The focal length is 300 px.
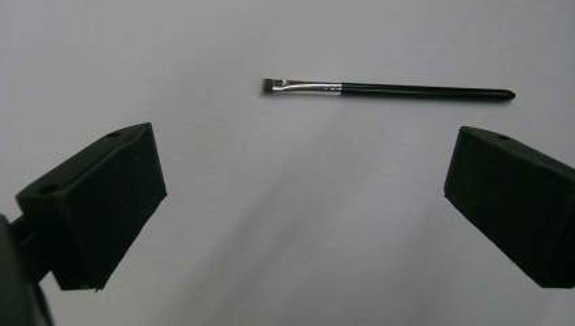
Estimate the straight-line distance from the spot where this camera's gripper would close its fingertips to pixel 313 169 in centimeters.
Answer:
5.7

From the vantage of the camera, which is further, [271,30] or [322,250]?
[271,30]

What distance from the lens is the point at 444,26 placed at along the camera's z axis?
7.58 inches

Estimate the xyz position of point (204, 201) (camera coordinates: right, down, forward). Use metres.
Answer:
(-0.045, 0.021, 0.158)

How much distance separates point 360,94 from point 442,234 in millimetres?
90

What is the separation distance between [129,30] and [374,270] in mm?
211

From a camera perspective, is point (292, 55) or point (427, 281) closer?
point (427, 281)

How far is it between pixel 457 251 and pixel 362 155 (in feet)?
0.226

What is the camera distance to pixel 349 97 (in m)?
0.177

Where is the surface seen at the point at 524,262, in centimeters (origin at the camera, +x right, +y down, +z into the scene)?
(5.6, 2.4, 6.9)

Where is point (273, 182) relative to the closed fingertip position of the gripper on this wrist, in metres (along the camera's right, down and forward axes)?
(-0.013, 0.015, 0.054)

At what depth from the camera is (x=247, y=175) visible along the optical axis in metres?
0.163

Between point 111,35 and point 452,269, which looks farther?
point 111,35

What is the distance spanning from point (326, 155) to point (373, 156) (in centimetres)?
2.7

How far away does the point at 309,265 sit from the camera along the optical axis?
0.485ft

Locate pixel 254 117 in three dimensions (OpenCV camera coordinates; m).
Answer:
(-0.020, -0.027, 0.174)

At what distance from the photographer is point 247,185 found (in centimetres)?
16.1

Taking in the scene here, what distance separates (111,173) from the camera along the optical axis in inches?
2.70

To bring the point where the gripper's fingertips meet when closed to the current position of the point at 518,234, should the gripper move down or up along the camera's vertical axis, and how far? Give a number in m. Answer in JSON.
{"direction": "down", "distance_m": 0.022}

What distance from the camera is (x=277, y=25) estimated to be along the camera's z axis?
0.637 feet

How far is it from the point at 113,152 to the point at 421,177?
0.484 feet

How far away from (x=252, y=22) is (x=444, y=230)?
0.171m

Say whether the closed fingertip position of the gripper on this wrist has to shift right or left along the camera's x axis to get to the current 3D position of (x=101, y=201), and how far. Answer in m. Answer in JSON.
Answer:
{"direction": "left", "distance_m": 0.046}

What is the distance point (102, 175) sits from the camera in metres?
0.066

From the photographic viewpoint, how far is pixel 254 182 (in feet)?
0.530
